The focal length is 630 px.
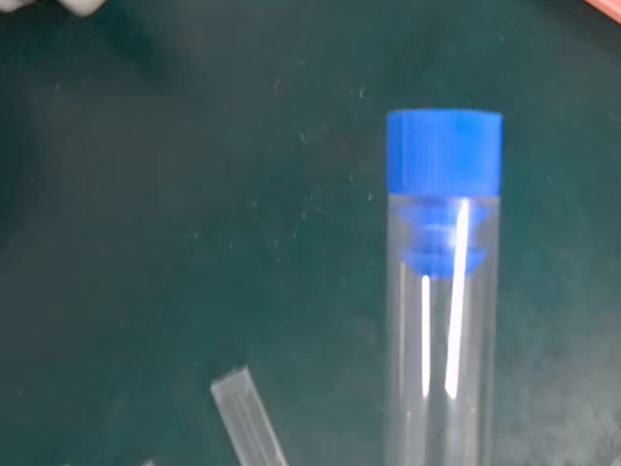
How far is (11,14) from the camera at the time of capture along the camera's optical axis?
29.7 cm

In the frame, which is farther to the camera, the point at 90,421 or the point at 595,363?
the point at 90,421

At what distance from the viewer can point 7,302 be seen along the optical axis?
280 millimetres

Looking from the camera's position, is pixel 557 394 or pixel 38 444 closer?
pixel 557 394

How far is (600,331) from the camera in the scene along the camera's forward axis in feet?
0.791

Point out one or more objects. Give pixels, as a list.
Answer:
- test tube [443, 435]

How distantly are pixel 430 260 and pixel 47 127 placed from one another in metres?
0.245

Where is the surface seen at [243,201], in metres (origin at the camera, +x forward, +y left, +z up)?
(0.271, 0.025, 0.012)

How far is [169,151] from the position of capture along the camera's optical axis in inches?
10.97

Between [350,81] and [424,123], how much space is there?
20.0 centimetres

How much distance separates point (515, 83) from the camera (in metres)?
0.260

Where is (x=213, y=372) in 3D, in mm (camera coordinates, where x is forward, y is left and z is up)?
(263, 36, -53)

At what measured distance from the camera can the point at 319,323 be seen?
0.259 m

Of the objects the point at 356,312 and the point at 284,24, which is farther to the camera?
the point at 284,24

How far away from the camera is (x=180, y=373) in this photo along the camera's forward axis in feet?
0.870

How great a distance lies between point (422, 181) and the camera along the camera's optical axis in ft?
0.257

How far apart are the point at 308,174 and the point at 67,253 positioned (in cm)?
10.1

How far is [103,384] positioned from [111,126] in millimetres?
99
